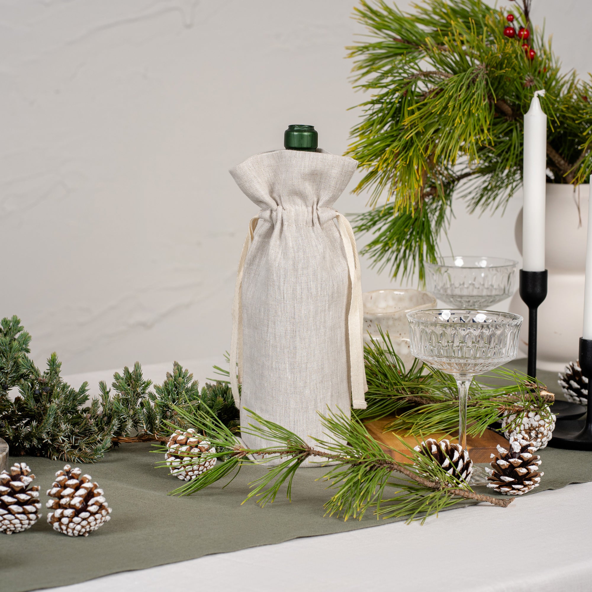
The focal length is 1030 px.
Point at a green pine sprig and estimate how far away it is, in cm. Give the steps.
Pixel: (345, 476)
Opposite edges: (160, 447), (508, 502)
Size in the image = √((508 - 160)² + (502 - 447)²) = 352 px
True size ≈ 28.5 cm
Distance from the camera = focal length × true size / size in the image = 1030 × 28.5 / 352 = 83.4 cm
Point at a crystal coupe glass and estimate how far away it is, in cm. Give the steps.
Pixel: (463, 346)
Opposite edges: (409, 338), (516, 352)
Size in the image = √((516 - 409)² + (352 - 338)²) = 108 px
True size ≈ 9.3 cm
Distance from the camera = focal length × true size / size in the image = 1030 × 9.3 / 108 = 88.7 cm
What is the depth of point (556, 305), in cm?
125.1
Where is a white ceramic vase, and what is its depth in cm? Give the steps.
Pixel: (561, 278)
Opposite edges: (550, 369), (568, 184)
Size in the image = √((568 - 550)² + (369 - 184)²) = 186 px
True size ≈ 22.5 cm
Distance from the camera = focal length × true size / size in the image = 1030 × 22.5 / 186 = 124.6 cm
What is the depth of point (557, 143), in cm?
126.8
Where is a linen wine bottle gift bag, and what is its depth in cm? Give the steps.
Pixel: (296, 294)
Opposite edges: (294, 149), (303, 438)
Size in the image = √((303 - 294)² + (438 - 149)²) = 289 px
True size ≈ 26.2 cm
Distance from the camera = focal length × true size / size in the image = 1030 × 26.2 / 289 = 93.4 cm
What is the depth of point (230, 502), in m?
0.844
